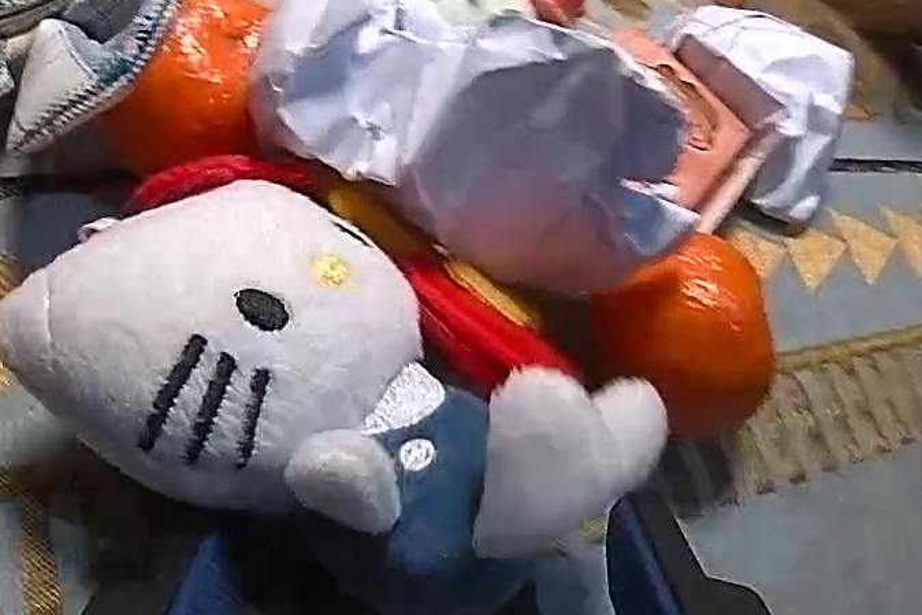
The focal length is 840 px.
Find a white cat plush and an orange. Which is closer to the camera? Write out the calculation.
White cat plush: pixel (225, 344), depth ≈ 10.1 cm
Orange: pixel (681, 325), depth ≈ 13.6 cm
Compare the depths: 10.1 < 13.6
Closer: white cat plush
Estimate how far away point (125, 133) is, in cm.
14.0
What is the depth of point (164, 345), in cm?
9.9
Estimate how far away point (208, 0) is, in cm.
14.5
